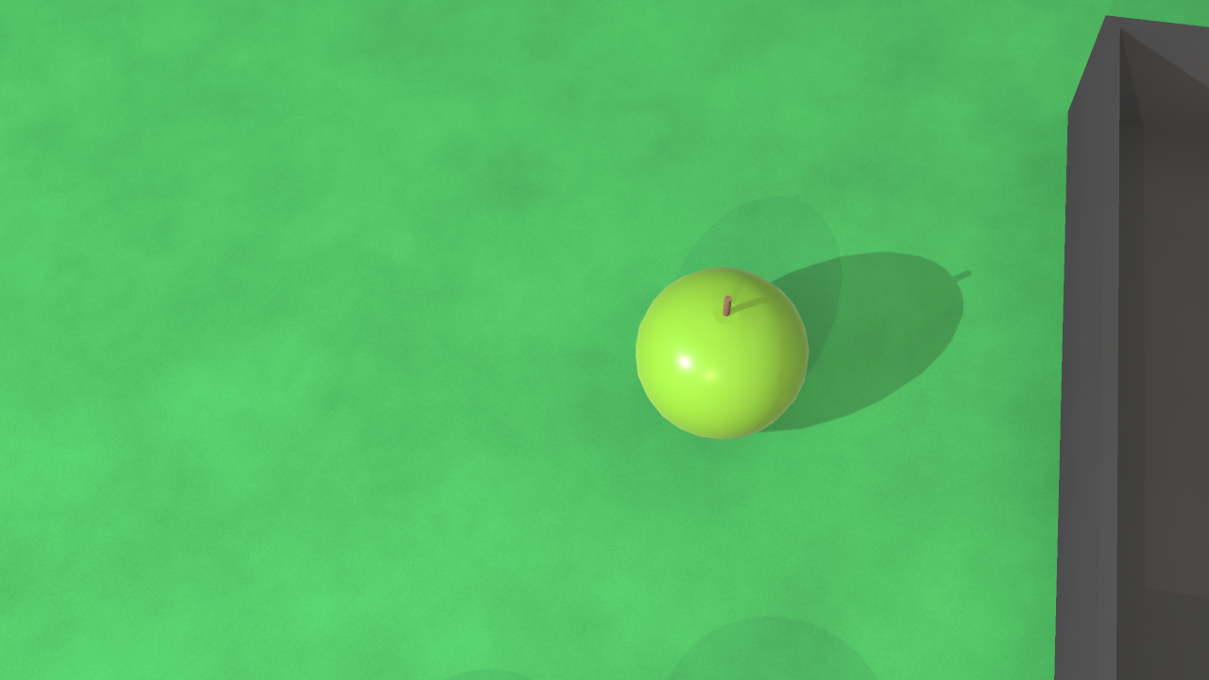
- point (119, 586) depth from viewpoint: 23.5 inches
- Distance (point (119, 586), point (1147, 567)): 14.3 inches
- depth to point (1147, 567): 23.4 inches
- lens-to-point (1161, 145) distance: 26.9 inches
